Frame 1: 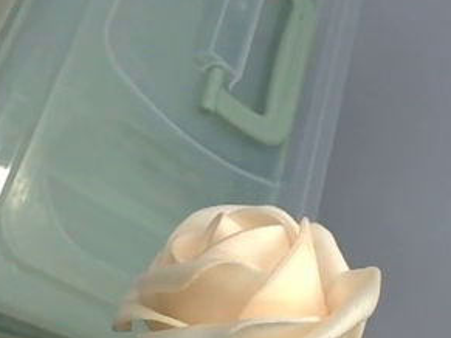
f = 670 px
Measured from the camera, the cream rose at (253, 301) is 4.3 in away.
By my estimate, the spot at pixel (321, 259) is 4.6 in from the camera.
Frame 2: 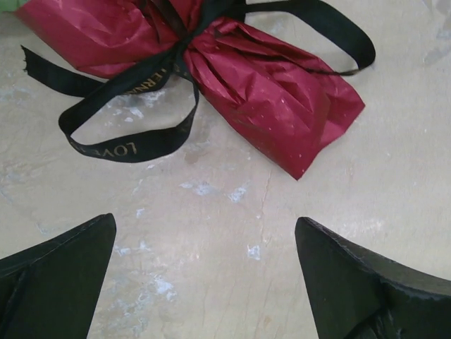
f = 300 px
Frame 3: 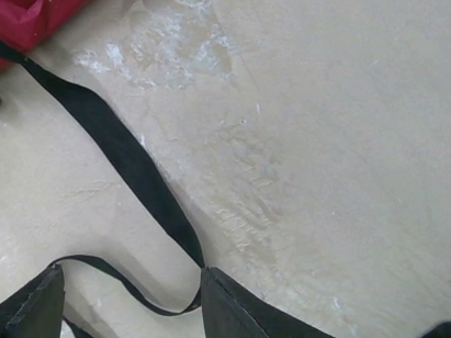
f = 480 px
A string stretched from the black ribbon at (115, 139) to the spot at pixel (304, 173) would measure 5.0 in.
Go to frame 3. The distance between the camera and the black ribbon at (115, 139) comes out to 12.7 in.
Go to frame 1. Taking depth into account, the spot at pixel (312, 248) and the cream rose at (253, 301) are 0.6 in apart.
